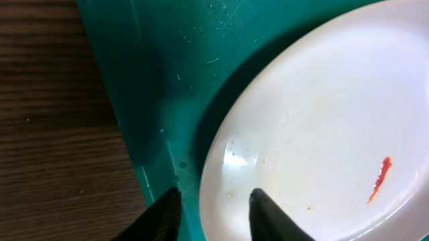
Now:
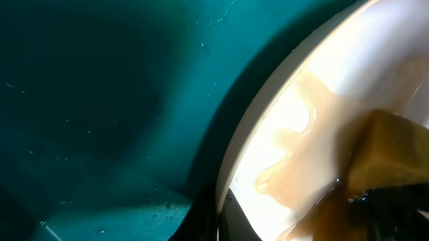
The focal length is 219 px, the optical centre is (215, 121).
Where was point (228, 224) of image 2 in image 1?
on the gripper
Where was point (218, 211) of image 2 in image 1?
on the gripper
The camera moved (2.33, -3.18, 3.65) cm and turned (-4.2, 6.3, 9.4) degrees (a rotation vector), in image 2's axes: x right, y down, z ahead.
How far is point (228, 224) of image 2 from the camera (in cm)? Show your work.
Match in image 1: it moves with the camera, so can't triangulate
Estimated depth ~ 6.3 cm
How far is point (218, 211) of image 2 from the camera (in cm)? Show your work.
Match in image 1: it moves with the camera, so can't triangulate
Estimated depth ~ 7.7 cm
